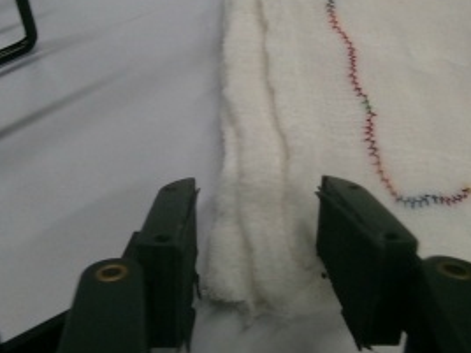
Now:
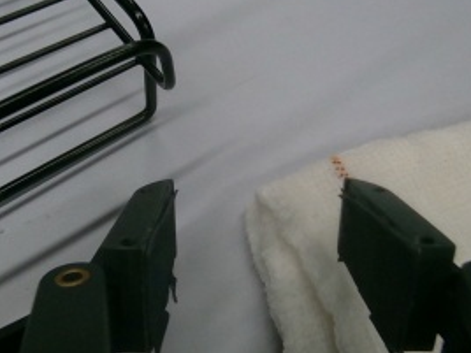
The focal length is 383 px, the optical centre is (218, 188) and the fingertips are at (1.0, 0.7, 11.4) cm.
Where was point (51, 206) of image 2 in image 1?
out of view
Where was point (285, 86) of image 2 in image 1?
[183, 22]
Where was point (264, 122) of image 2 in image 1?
[159, 54]
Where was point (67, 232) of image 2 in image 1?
out of view
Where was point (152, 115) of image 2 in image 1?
[33, 45]
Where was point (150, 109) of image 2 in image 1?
[30, 38]
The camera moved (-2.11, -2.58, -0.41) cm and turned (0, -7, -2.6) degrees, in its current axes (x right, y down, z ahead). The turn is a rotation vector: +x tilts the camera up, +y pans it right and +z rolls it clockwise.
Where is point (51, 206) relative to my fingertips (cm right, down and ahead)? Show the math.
Match in image 1: out of view, so can't triangulate
Depth: about 12.9 cm
Right of the camera = (x - centre x) * depth / focal length = (51 - 218) * 12.9 / 383 = -5.6 cm
Down from the camera = (y - centre y) * depth / focal length = (206 - 188) * 12.9 / 383 = 0.6 cm
From the fingertips = (right, down, depth) - fingertips = (-5.6, 0.6, 12.9) - (1.0, 0.7, 11.4) = (-6.6, -0.1, 1.5) cm
If I closed now, would that point be between the fingertips? no
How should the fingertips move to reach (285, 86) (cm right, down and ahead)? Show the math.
Match in image 1: (183, 22)
Lens distortion: small
Without the rotation = (183, 22) rotated by (0, 7, 2.6) degrees = (237, 22)
Parallax in y = 22 - 86 = -64 px
Pixels from centre = 22 - 188 = -166 px
Depth = (focal length * move down - pixels from centre * move ahead) / parallax = (383 * (-2.58) - (-166) * (-0.41)) / (-64) = (-988.14 - 68.06) / (-64) = -1056.2 / (-64) = 16.5 cm
Right of the camera = (x - centre x) * depth / focal length = (285 - 218) * 16.5 / 383 = 2.9 cm
Down from the camera = (y - centre y) * depth / focal length = (86 - 188) * 16.5 / 383 = -4.4 cm
From the fingertips = (right, down, depth) - fingertips = (2.9, -4.4, 16.5) - (1.0, 0.7, 11.4) = (1.9, -5.1, 5.1) cm
If I closed now, would that point be between the fingertips? no
